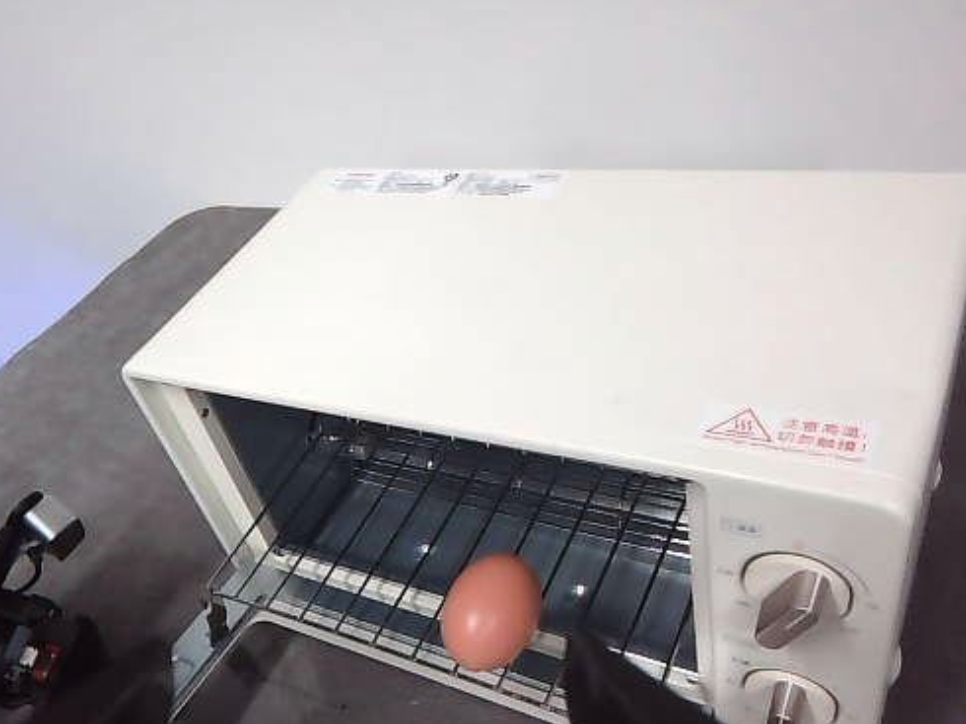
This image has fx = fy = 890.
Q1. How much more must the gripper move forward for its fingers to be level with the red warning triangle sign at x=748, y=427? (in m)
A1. 0.191m

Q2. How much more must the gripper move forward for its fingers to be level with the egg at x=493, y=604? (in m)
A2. 0.261m

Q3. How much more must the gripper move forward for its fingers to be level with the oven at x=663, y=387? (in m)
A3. 0.221m

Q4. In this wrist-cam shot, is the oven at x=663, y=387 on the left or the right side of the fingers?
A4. Right

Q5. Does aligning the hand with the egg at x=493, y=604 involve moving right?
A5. Yes

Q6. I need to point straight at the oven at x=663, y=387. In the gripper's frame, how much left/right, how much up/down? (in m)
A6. Right by 0.113m, down by 0.029m

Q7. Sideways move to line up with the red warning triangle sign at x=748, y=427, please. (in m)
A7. Right by 0.134m

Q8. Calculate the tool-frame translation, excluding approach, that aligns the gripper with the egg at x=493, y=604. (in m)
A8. Right by 0.060m, down by 0.149m

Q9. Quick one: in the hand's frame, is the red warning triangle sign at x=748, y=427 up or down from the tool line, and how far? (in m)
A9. Down by 0.034m

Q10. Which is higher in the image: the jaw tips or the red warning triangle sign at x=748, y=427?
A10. The red warning triangle sign at x=748, y=427

